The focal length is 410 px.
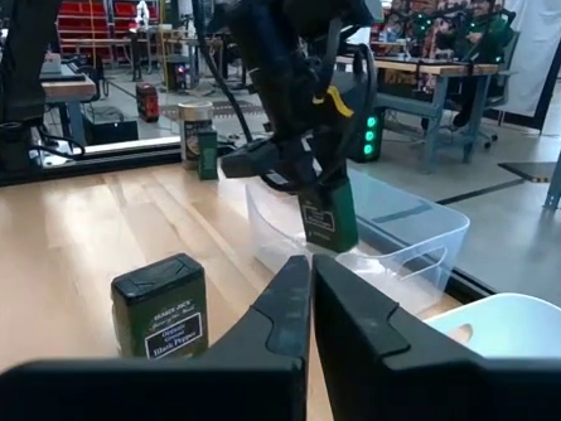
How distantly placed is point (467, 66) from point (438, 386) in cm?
358.4

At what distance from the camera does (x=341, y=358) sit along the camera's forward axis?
7.7 cm

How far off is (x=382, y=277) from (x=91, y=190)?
487 millimetres

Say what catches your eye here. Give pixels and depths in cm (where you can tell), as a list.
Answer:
- clear plastic tray (392,240)
- dark boxy jar (332,222): 44.1 cm

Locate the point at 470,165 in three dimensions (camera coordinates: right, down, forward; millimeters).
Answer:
(1742, -410, 3785)

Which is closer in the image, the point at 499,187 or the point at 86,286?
the point at 86,286

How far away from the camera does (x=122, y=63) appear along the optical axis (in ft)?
15.861

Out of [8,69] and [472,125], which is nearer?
[8,69]

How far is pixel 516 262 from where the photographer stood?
2219 millimetres

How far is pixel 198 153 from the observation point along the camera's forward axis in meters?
0.688

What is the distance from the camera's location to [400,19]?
136.93 inches

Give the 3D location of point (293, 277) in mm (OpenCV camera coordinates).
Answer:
(3, 15, 89)

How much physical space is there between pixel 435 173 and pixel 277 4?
345.3 centimetres

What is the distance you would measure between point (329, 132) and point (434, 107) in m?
3.307

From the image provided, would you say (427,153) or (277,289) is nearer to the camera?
(277,289)

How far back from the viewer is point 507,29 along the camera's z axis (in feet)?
11.246

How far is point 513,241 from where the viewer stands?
8.033ft

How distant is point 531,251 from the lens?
2.344 meters
